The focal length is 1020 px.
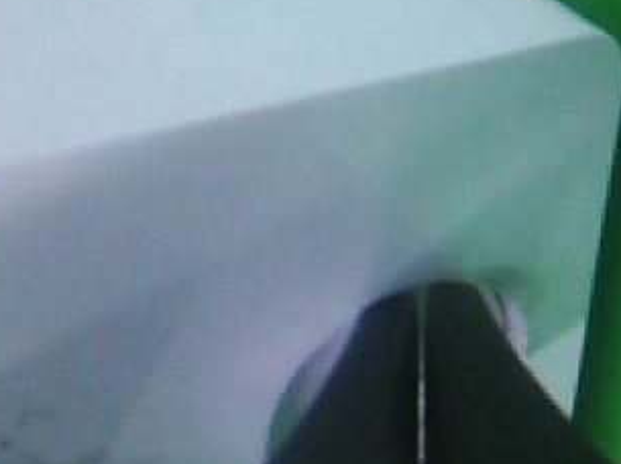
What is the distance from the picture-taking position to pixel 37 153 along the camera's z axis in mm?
87

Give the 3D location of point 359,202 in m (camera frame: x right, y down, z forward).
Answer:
(0.005, -0.003, 0.103)

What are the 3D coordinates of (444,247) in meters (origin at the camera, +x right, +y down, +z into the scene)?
(0.015, 0.002, 0.112)

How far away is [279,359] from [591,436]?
0.069m

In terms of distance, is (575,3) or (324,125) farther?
(575,3)

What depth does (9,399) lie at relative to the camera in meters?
0.097

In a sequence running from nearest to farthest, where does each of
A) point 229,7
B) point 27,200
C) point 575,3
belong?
point 27,200
point 229,7
point 575,3

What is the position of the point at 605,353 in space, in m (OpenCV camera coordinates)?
(0.043, 0.018, 0.151)

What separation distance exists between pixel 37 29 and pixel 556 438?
63mm

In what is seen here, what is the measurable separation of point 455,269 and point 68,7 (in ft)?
0.165

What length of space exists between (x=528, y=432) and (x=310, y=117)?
3.4cm

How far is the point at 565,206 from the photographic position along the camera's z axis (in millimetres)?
117

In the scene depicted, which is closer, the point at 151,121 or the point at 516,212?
the point at 151,121

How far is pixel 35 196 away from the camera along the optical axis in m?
0.088

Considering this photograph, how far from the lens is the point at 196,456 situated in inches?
4.36

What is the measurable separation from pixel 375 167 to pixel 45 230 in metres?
0.032

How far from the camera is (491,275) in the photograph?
0.386ft

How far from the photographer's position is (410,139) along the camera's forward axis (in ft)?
0.336

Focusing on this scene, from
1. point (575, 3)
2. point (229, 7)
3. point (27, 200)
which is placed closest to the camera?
point (27, 200)

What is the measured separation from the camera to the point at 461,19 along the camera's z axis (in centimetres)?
11.0

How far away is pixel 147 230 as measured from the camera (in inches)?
3.68

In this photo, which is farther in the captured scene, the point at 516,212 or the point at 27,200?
the point at 516,212
